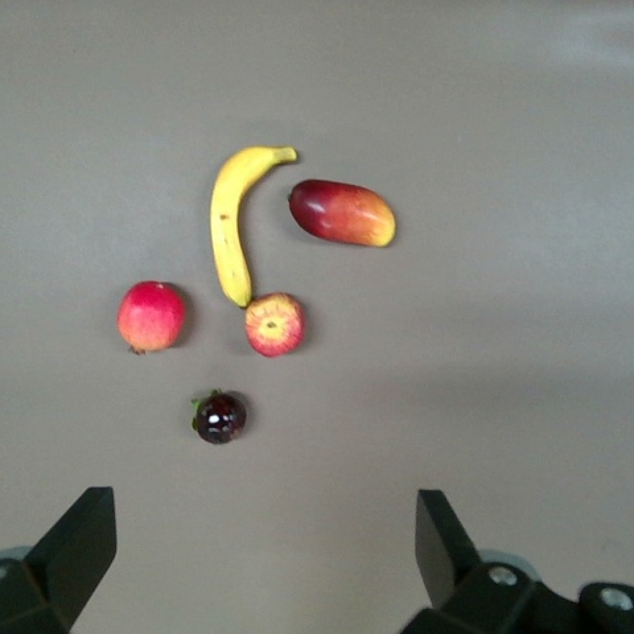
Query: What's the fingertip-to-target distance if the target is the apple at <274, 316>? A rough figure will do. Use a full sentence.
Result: Distance from the claw tips to the apple at <274, 316> is estimated at 403 mm.
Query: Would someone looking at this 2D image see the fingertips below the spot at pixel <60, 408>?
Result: Yes.
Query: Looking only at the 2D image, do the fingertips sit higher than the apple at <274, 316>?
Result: No.
